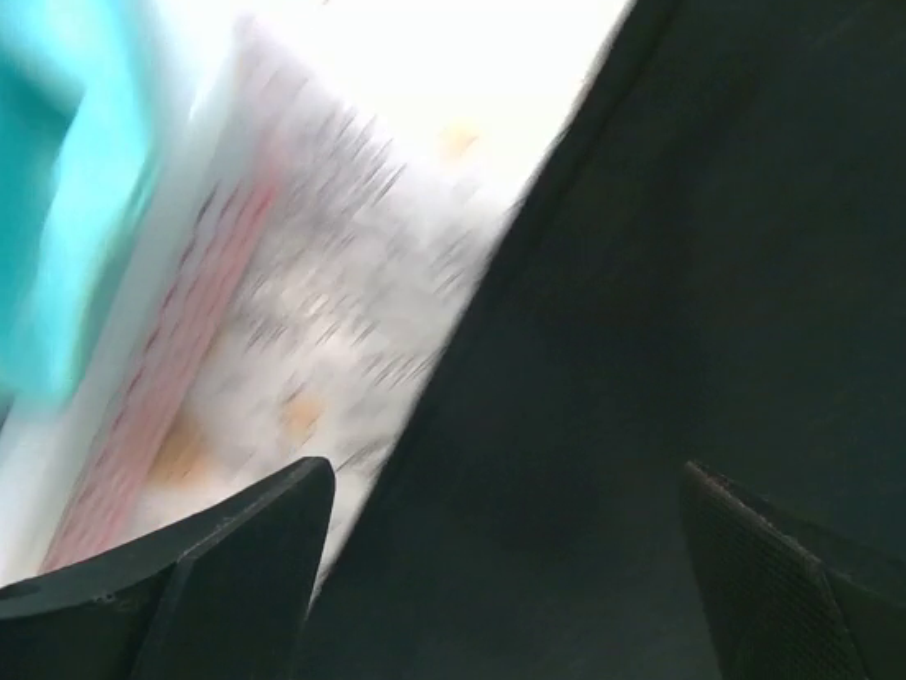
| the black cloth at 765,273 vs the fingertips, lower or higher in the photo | higher |
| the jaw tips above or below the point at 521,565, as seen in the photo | above |
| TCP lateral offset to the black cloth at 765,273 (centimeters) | right by 7.4 |
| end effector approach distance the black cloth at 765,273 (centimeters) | 6.1 |
